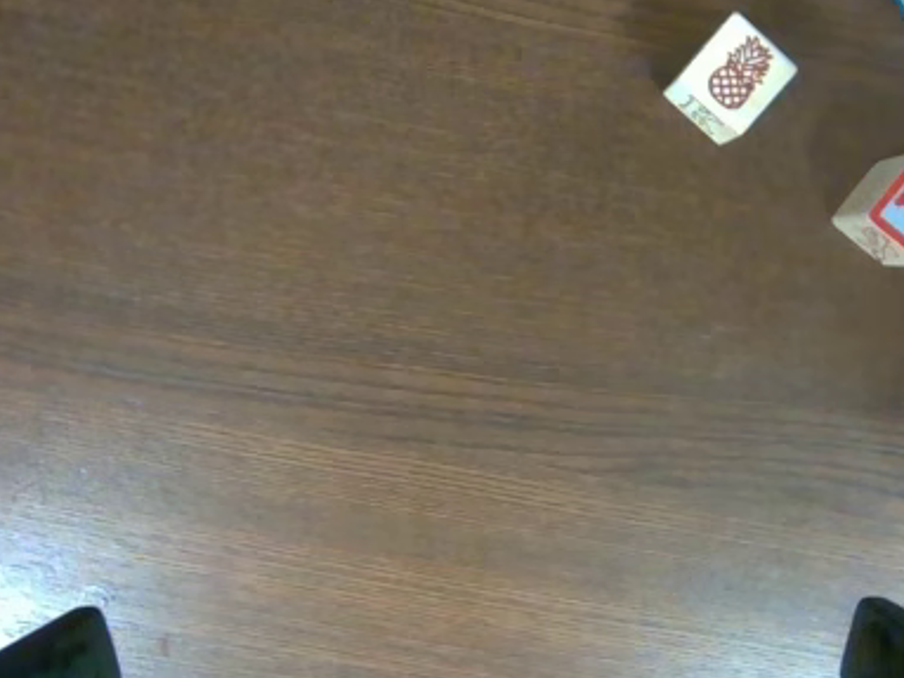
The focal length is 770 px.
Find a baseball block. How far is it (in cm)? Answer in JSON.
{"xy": [737, 74], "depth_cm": 26.6}
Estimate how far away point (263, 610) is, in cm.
33.0
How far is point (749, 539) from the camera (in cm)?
32.2
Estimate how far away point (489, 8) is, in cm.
29.3
